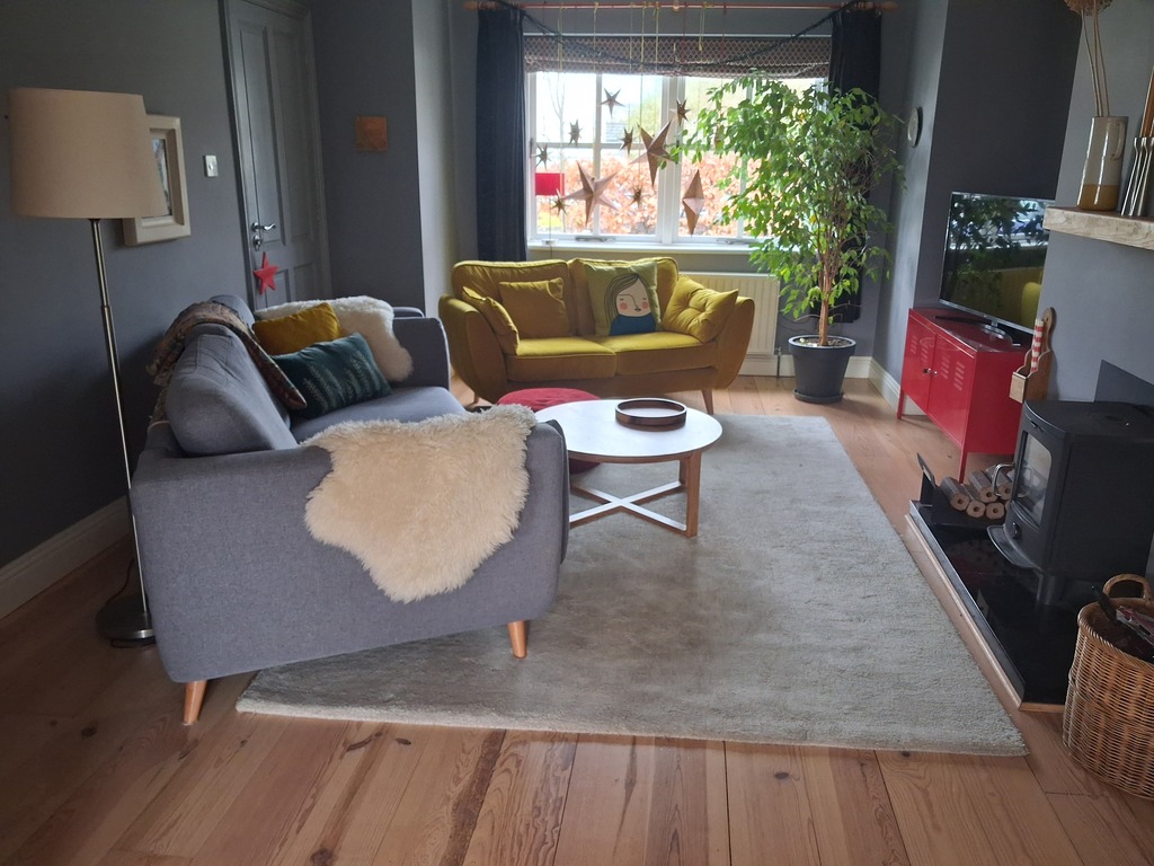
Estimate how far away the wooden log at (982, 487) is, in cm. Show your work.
Edges: (971, 471), (989, 503)
Actual size ≈ 14.0 cm
Apparent size = √((989 - 971)² + (503 - 471)²) = 37 px
Focal length ≈ 900 px
Distance from the camera = focal length · actual size / apparent size = 900 · 14.0 / 37 = 340.5 cm
